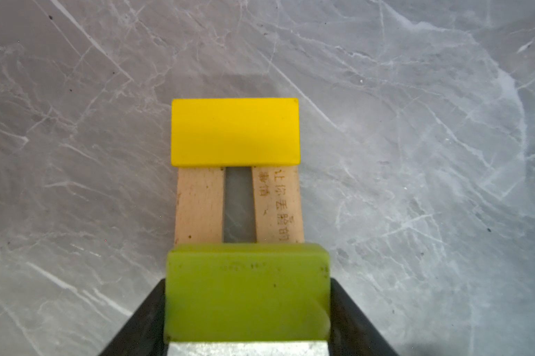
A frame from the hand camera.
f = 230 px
Verify: width of the yellow block @ column 234, row 131 > 2 inches? True or false? Answer: false
Which lies at the greater depth: the yellow block @ column 234, row 131 or the lime block @ column 247, row 301? Tell me briefly. Answer: The farther one is the yellow block.
What size is the yellow block @ column 234, row 131 along its longest edge? Tell me briefly. Answer: Maybe 2.4 inches.
